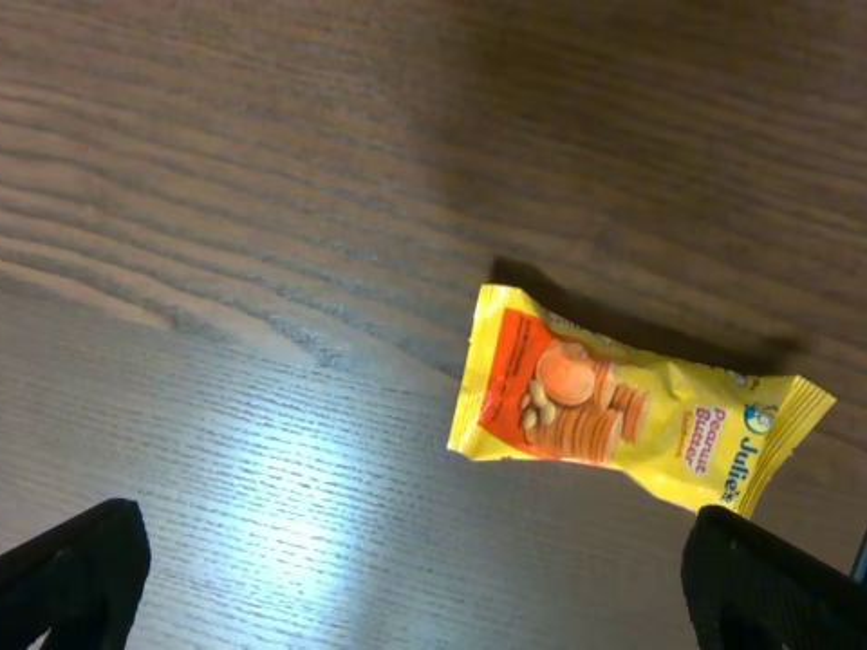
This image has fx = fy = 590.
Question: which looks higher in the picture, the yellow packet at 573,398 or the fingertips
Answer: the yellow packet at 573,398

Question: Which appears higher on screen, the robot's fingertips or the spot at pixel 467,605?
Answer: the robot's fingertips

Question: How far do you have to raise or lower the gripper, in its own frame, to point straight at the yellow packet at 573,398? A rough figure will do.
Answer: down 4cm

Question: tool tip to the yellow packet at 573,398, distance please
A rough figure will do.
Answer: roughly 12cm

